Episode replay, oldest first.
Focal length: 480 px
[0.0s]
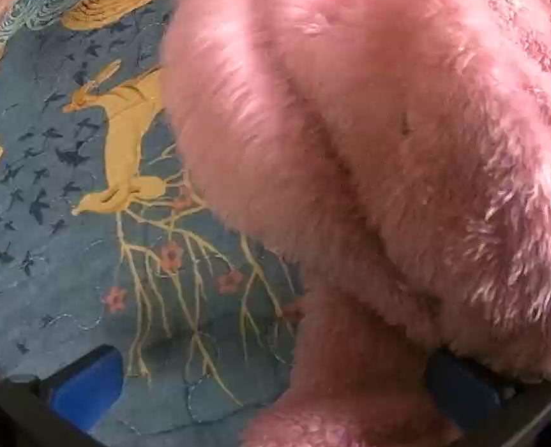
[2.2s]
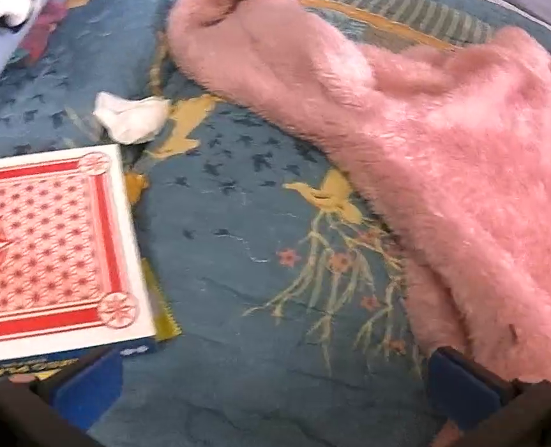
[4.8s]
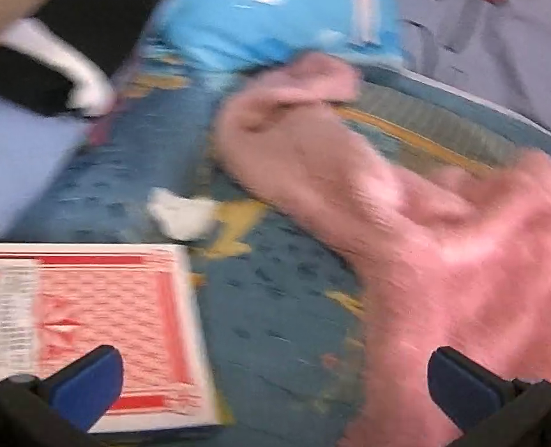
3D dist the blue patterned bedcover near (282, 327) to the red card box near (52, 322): 14 centimeters.
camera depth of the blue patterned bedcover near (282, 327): 30 centimeters.
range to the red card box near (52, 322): 23 centimeters.
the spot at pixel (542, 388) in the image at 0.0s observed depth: 8 centimeters.
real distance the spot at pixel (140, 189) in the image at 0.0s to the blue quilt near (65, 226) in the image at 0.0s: 4 centimeters.
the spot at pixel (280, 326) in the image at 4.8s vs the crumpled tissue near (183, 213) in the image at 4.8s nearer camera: The spot at pixel (280, 326) in the image at 4.8s.
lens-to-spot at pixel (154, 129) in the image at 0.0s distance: 22 centimeters.
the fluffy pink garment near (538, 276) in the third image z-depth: 34 centimeters.
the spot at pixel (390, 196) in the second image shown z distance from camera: 27 centimeters.
